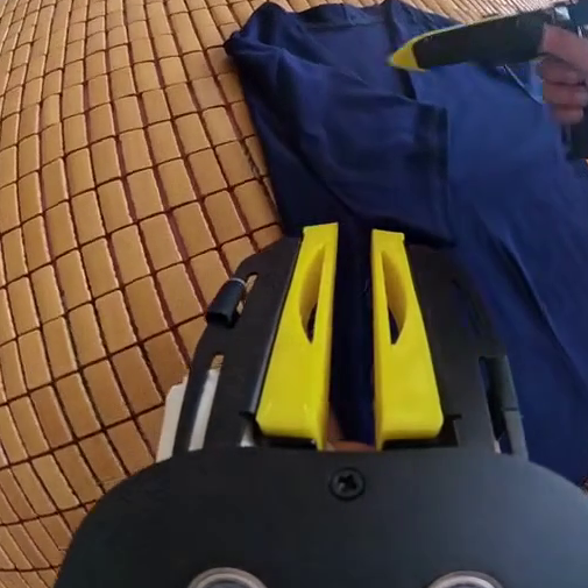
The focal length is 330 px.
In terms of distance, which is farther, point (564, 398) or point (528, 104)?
point (528, 104)

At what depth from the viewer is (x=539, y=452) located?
0.26m

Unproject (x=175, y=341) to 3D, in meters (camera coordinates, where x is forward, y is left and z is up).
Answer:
(0.247, 0.090, -0.038)

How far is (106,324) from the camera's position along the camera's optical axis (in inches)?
9.63

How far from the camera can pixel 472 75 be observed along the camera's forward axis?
350mm

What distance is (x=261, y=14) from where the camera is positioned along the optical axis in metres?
0.31

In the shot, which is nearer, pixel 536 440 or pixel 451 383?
pixel 451 383

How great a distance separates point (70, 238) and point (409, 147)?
0.34 meters

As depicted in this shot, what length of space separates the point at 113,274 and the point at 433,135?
1.118ft

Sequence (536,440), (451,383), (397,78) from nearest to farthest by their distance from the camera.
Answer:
1. (451,383)
2. (536,440)
3. (397,78)

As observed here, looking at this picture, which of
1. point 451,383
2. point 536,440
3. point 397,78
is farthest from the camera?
point 397,78

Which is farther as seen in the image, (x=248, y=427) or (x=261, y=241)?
(x=261, y=241)

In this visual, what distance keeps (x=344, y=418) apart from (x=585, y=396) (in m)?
0.29

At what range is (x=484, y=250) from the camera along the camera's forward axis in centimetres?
29.6

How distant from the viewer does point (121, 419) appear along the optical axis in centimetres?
23.0

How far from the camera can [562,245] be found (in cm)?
31.0

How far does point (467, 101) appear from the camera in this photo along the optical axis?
335mm

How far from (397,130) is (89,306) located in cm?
33.4

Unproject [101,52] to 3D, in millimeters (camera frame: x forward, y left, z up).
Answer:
(290, 247, 263)

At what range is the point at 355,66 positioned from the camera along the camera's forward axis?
12.68 inches

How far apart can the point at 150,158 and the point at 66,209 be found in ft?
0.30

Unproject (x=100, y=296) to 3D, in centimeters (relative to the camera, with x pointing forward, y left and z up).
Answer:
(24.9, 15.8, -0.8)

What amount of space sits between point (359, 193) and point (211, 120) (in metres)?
0.16
